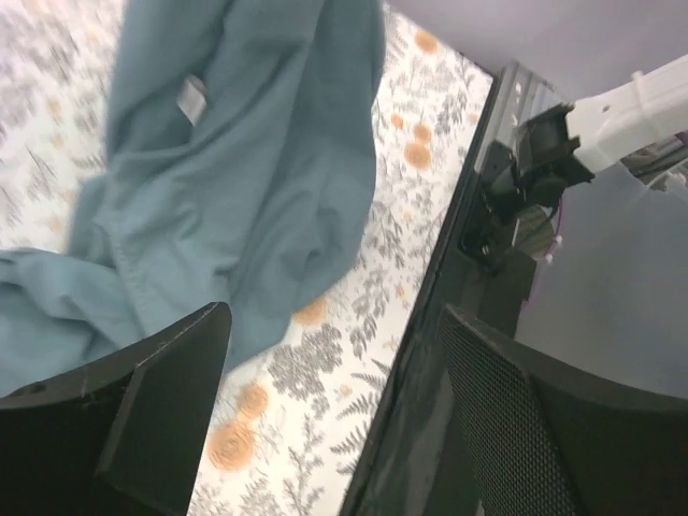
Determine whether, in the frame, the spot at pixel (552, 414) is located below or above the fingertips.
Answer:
Below
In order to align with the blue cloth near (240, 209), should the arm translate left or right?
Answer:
Left
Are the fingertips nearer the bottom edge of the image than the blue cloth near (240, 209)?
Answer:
Yes
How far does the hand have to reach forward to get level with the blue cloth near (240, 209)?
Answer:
Roughly 157 mm
